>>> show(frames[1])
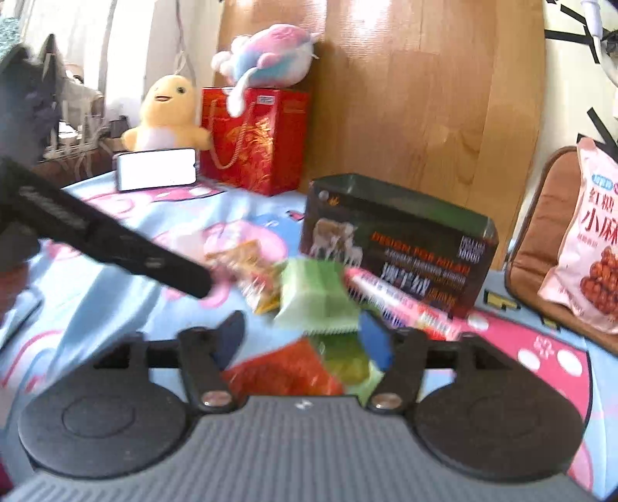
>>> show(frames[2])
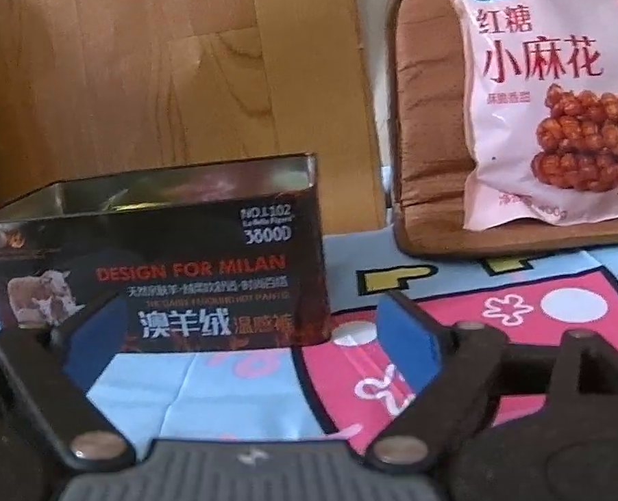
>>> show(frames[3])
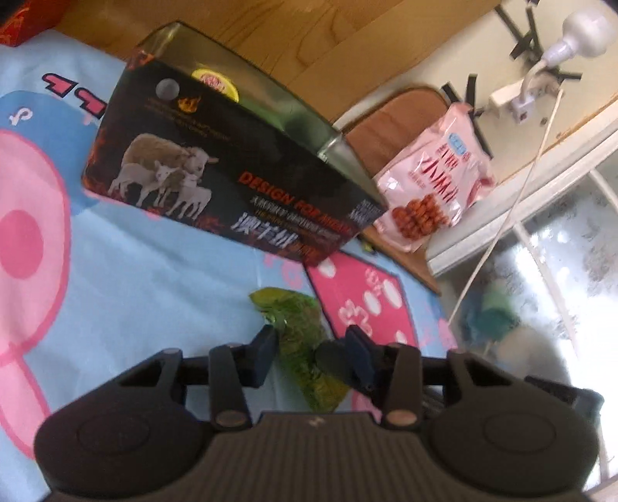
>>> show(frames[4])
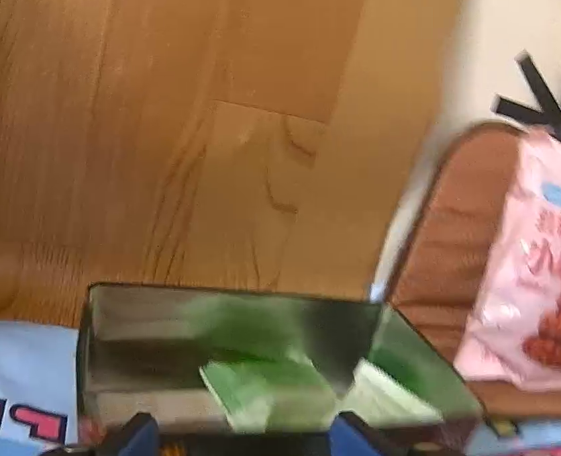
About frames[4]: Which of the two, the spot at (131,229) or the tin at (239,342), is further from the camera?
spot at (131,229)
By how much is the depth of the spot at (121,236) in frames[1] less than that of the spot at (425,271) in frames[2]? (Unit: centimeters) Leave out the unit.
22.6
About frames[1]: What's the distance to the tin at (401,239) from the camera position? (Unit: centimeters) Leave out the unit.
25.4
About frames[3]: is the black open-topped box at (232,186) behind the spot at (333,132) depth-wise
no
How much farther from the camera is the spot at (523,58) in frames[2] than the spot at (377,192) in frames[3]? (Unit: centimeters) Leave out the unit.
10.2
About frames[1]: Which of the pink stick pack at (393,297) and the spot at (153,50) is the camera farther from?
spot at (153,50)
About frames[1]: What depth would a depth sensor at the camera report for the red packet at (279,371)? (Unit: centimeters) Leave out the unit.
16.4
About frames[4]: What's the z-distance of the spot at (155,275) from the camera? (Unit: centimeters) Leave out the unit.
41.6
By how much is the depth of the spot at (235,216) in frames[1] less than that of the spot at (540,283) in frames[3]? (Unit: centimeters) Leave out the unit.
9.9
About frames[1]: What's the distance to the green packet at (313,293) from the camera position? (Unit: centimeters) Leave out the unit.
19.4
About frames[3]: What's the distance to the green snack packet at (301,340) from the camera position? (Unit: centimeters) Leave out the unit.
15.9
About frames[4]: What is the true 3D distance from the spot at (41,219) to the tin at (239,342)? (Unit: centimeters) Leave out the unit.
19.1
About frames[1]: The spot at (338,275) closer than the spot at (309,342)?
no
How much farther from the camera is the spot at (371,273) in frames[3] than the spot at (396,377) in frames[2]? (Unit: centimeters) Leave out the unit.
10.5
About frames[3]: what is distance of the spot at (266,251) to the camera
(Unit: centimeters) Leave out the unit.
20.8
